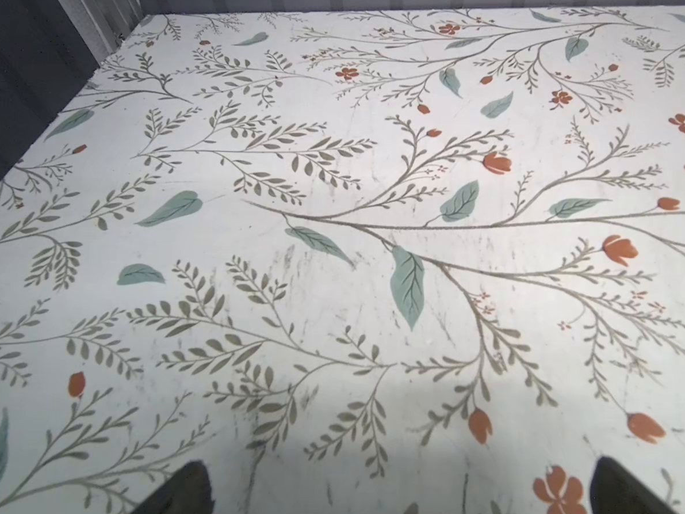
**Question:** i need the depth for point (15, 243)
In centimetres, please. Format: JSON
**Answer:** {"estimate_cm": 21.9}

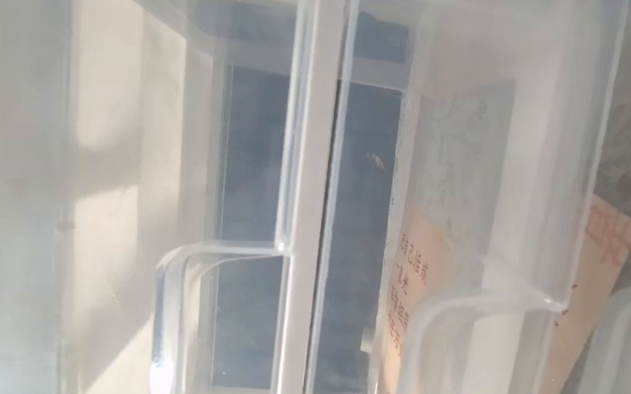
**Question:** i need the depth for point (76, 12)
In centimetres, please. Format: JSON
**Answer:** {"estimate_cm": 10.7}

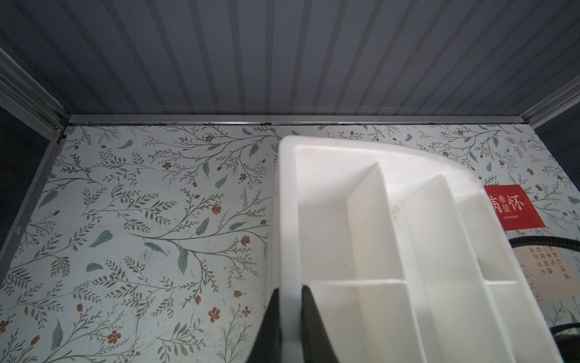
**Question:** i need the depth for point (322, 187)
In centimetres, please. Format: JSON
**Answer:** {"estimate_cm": 17.6}

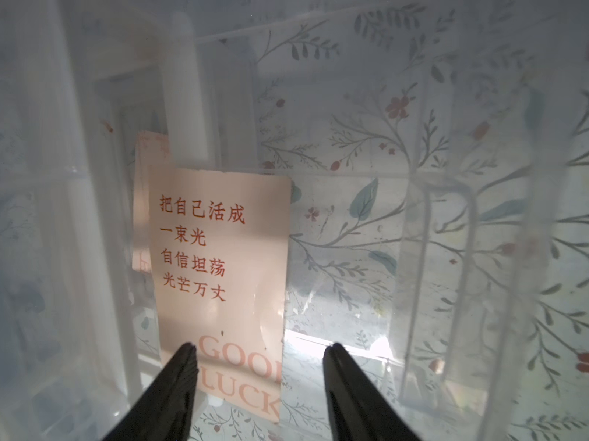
**Question:** i need the depth for point (526, 366)
In centimetres, please. Format: JSON
**Answer:** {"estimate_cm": 17.8}

